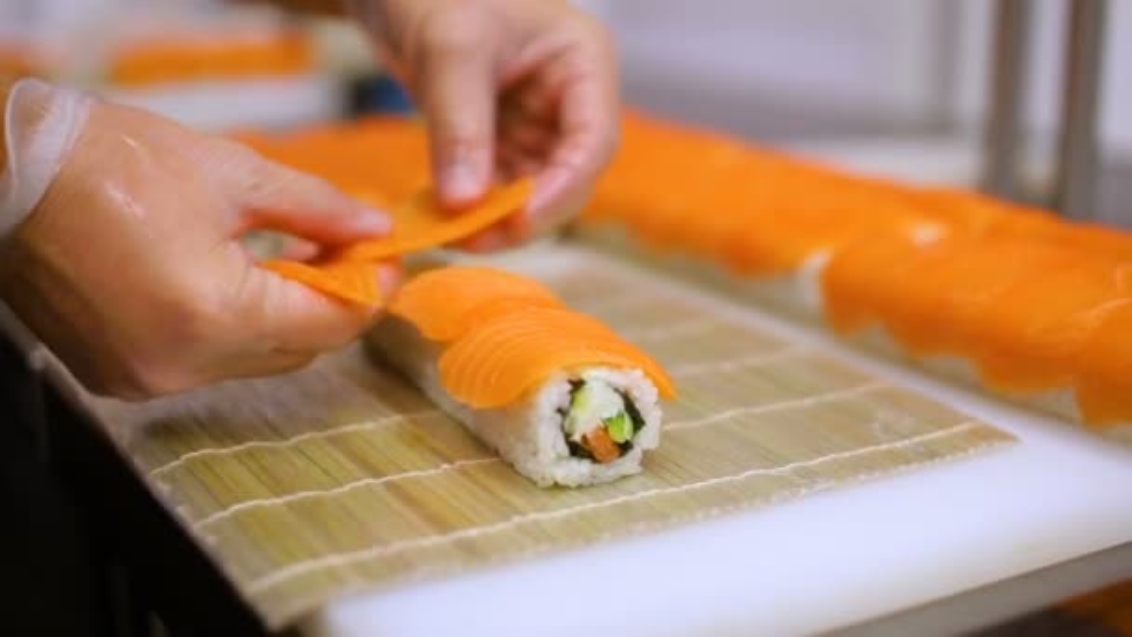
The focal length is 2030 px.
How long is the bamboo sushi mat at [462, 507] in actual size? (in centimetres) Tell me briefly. Roughly 25.3 centimeters at its longest.
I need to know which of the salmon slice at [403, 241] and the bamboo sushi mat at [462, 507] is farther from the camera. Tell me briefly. Probably the salmon slice.
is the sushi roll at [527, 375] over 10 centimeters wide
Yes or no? No.
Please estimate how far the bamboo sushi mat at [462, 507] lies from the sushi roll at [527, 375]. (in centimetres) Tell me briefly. I'd say 4.2 centimeters.
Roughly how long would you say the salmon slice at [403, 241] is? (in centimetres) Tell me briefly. Probably 8.9 centimeters.
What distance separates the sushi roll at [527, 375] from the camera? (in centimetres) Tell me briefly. 57.9 centimeters.
